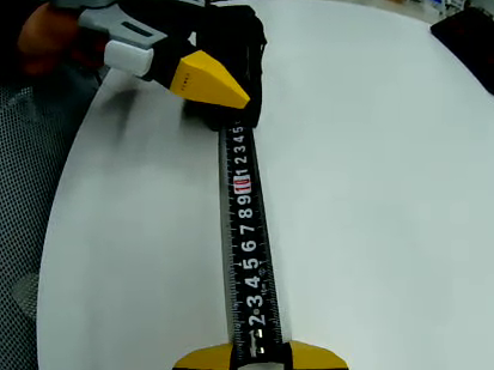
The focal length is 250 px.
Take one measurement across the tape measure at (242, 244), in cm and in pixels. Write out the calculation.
Actual size ≈ 2.2 cm
Edge pixels: (224, 247), (268, 241)
Size in pixels = √((268 - 224)² + (247 - 241)²) = 44 px
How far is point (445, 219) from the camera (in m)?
0.16
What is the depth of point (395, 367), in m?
0.12
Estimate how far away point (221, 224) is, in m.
0.15
